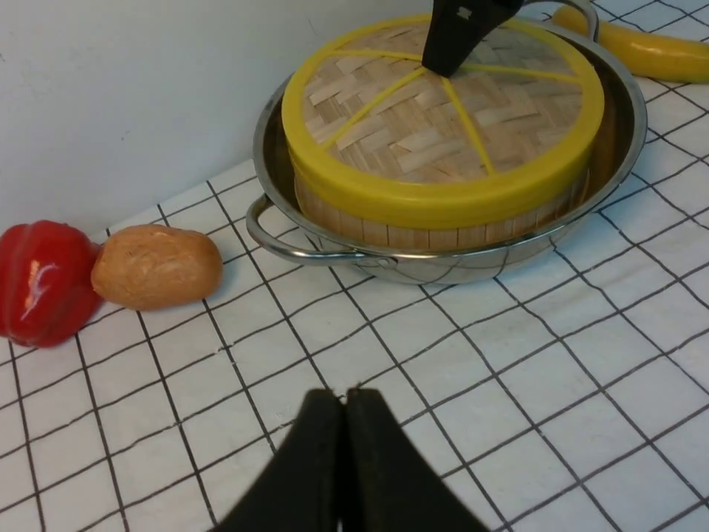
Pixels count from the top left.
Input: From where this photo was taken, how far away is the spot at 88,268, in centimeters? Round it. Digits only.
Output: 47
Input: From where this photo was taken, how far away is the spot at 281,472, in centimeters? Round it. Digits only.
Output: 9
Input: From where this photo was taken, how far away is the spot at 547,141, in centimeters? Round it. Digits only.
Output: 42
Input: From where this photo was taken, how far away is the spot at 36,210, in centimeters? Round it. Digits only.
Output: 51
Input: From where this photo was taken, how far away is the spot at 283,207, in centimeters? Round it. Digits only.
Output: 44
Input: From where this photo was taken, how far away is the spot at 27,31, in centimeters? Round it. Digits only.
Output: 43
